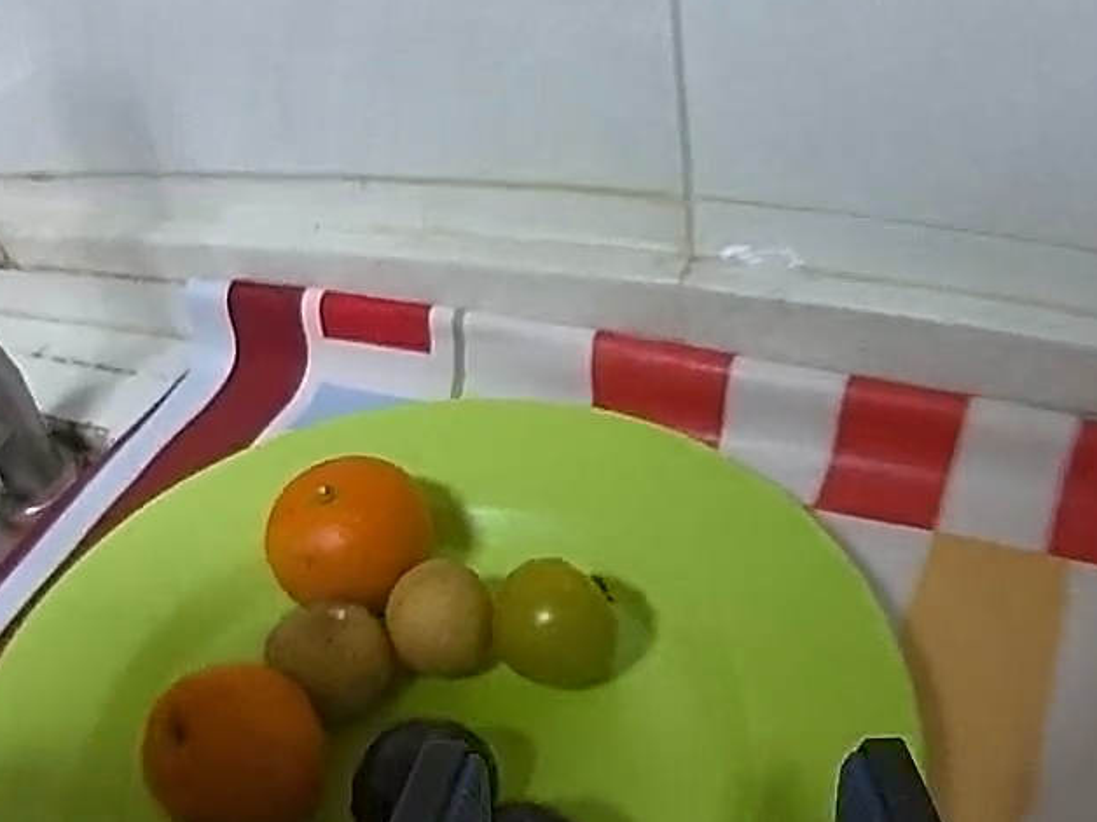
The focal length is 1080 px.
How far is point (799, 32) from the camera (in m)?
0.247
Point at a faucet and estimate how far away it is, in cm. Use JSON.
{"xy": [0, 433], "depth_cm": 31.1}
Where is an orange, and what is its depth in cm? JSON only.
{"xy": [233, 747], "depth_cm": 19.2}
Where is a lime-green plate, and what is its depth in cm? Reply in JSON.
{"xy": [699, 763], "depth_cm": 21.8}
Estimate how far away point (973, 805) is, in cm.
21.3
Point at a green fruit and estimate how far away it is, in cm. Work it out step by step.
Position in the image: (554, 622)
Edge pixels: (556, 559), (556, 685)
Size in pixels = 685 − 559 = 126 px
Actual size ≈ 2.7 cm
Distance from the camera = focal length × actual size ÷ size in pixels = 1080 × 2.7 ÷ 126 = 23.1 cm
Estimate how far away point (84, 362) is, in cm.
37.0
